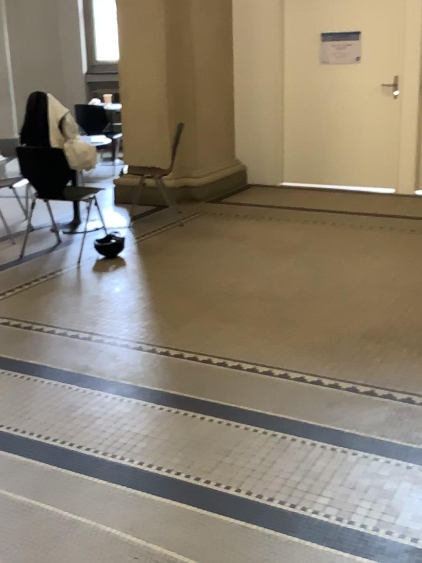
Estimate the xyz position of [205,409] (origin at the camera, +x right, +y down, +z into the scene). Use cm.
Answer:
(-2, 54, 334)

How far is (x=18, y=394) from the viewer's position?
11.5ft

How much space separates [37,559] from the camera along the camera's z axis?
2.39 m

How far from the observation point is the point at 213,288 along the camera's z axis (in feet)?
16.0

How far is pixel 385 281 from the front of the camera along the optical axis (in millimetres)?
4868

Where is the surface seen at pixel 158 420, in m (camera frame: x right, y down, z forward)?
(-0.22, 0.57, 3.25)

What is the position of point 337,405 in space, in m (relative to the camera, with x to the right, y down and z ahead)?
(0.53, 0.52, 3.33)

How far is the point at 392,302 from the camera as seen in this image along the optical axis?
4490mm

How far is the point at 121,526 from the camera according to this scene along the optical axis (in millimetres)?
2539

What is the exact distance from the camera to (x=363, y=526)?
8.22 ft

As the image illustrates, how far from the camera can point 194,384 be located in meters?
3.59

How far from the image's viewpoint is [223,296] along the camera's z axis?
4737 millimetres
